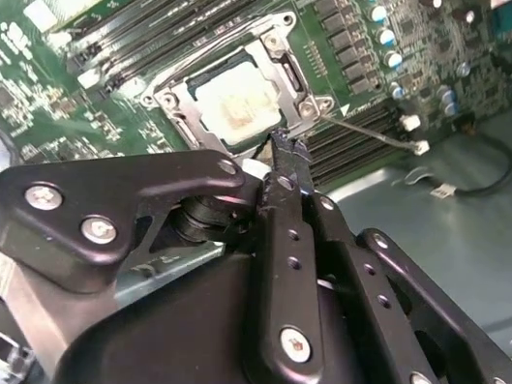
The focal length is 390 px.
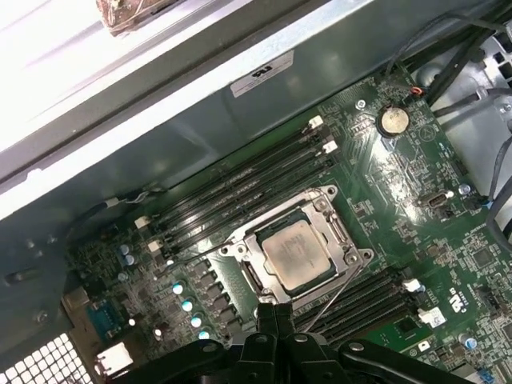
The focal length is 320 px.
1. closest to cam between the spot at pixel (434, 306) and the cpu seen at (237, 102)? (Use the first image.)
the spot at pixel (434, 306)
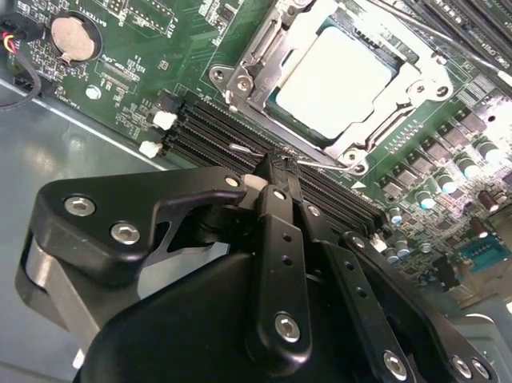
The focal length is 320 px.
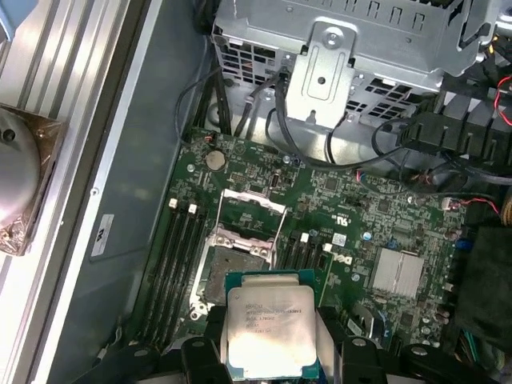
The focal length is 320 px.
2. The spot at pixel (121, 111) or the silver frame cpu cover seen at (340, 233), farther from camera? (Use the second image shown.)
the silver frame cpu cover seen at (340, 233)
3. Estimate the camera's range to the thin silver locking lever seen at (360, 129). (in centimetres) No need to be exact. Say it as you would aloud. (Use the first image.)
twenty-three centimetres
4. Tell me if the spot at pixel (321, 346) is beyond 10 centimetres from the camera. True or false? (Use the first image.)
false
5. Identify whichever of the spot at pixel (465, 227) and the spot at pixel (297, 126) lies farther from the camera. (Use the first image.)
the spot at pixel (297, 126)
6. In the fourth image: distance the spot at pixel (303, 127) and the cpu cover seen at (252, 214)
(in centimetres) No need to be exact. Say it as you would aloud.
eleven centimetres
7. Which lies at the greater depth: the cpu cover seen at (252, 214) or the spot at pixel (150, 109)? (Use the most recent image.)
the cpu cover seen at (252, 214)
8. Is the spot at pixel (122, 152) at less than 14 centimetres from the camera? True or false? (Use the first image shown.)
false
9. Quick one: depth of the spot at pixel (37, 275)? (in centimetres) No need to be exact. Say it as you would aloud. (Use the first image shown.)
seven centimetres
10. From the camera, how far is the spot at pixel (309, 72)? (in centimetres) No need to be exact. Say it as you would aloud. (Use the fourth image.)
twenty-six centimetres
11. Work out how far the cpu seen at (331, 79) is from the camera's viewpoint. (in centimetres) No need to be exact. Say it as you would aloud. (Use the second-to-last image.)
fifteen centimetres
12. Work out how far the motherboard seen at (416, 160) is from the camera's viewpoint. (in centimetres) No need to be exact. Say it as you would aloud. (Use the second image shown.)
twenty-four centimetres
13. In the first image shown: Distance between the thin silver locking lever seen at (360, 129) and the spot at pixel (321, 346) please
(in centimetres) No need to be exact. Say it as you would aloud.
eighteen centimetres
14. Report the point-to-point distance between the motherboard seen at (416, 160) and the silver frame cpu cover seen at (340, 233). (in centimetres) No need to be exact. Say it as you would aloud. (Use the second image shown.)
eight centimetres
